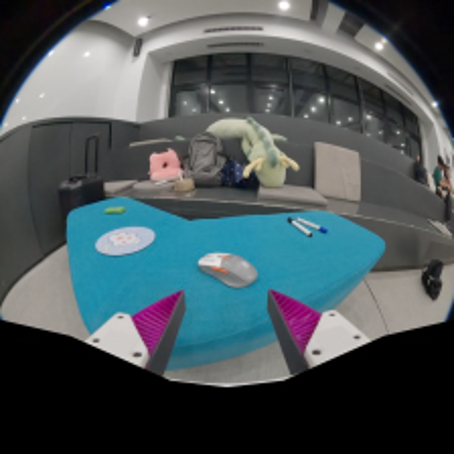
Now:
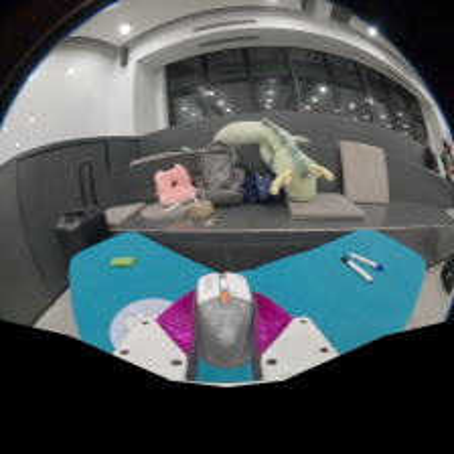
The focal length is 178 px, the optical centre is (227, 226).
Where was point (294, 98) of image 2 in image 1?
[289, 104]
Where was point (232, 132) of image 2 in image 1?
[220, 127]
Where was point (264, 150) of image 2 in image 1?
[245, 144]
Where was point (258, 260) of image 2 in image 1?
hidden
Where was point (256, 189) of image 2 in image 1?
[233, 174]
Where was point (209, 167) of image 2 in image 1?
[196, 152]
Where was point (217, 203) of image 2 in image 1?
[199, 183]
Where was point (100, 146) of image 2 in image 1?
[105, 126]
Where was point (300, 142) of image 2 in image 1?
[278, 140]
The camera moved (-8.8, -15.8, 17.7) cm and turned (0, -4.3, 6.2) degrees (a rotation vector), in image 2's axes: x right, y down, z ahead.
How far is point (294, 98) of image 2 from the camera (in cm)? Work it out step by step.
Match in image 1: (289, 104)
Lens distortion: too large to triangulate
Estimated depth ≈ 210.3 cm
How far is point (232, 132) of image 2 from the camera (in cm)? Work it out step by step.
Match in image 1: (220, 127)
Lens distortion: too large to triangulate
Estimated depth ≈ 127.5 cm
